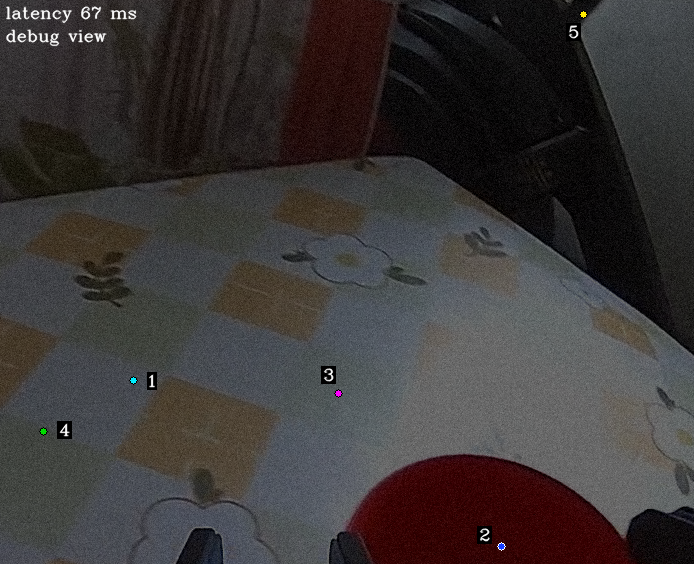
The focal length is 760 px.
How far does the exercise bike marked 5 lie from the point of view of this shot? 730 mm
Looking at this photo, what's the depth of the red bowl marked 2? 286 mm
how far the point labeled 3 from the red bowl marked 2 125 mm
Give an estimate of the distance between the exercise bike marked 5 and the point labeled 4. 661 mm
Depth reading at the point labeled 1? 349 mm
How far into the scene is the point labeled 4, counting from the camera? 309 mm
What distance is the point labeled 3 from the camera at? 381 mm
